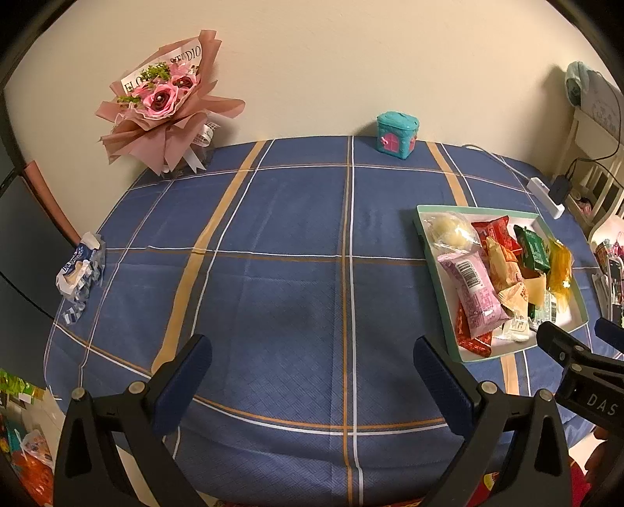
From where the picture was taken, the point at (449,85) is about 37.2 cm away.
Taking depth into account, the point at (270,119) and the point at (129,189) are 46.6 cm apart.
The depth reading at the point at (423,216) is 31.1 cm.
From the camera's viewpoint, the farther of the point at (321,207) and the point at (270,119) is the point at (270,119).
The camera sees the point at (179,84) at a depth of 33.3 cm.
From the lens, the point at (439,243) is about 27.8 cm away.
